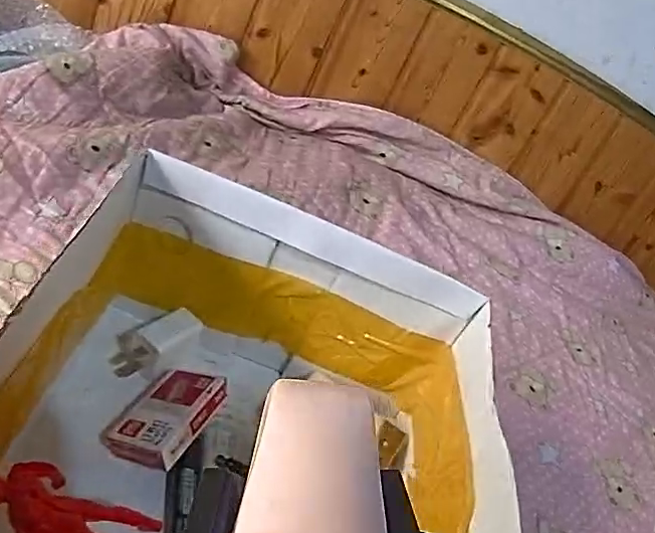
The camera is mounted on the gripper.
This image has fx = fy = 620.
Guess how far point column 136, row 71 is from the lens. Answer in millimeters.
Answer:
approximately 592 mm
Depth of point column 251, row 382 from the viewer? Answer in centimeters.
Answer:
approximately 40.1 cm
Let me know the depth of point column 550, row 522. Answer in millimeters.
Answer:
approximately 415 mm
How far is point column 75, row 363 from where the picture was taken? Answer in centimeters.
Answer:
approximately 34.4 cm
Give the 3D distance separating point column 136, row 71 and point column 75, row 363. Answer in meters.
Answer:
approximately 0.362 m
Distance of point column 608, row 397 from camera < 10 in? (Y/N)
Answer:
N
